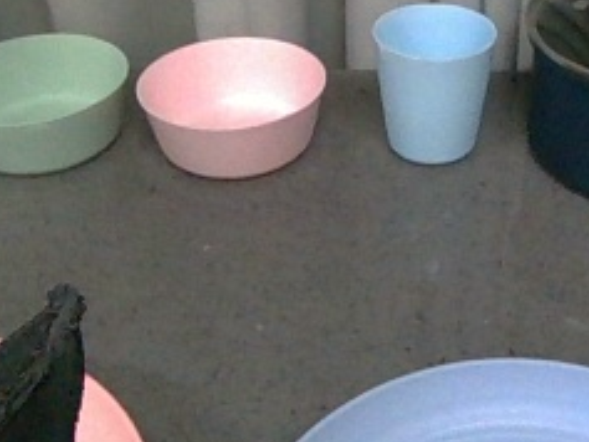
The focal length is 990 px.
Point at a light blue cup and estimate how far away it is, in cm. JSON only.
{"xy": [431, 127], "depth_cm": 60.0}
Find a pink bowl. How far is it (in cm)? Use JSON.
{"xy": [232, 103], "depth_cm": 65.6}
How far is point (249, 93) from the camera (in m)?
0.659
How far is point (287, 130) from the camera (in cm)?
58.9
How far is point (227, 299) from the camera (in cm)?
50.9
